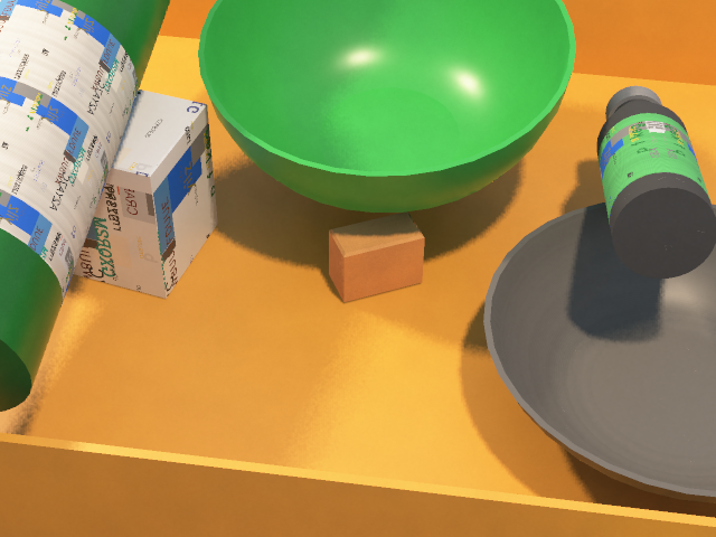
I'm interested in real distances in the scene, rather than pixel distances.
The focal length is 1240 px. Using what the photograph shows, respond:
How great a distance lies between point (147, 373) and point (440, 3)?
0.27 meters

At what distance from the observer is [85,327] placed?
0.61 m

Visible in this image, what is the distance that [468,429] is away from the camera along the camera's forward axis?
563 millimetres

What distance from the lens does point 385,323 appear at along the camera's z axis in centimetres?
61.3

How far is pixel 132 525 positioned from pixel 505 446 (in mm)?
170

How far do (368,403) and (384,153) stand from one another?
0.16 m

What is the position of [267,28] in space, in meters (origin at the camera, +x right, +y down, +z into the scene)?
(-0.050, -0.132, 0.686)

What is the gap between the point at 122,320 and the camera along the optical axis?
613 millimetres

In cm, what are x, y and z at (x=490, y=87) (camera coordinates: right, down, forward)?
(7.3, -10.0, 68.5)

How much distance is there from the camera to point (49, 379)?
58.4 cm

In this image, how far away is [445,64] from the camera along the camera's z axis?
703 mm

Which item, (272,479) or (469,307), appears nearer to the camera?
(272,479)

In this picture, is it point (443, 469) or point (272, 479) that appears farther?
point (443, 469)

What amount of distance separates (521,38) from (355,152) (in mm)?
110

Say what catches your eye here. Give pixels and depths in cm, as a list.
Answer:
- block (376,256): 60.9 cm
- bowl (386,92): 70.2 cm
- bottle (653,187): 53.0 cm

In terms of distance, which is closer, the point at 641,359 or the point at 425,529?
the point at 425,529

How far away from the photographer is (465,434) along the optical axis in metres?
0.56

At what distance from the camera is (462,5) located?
2.283 feet
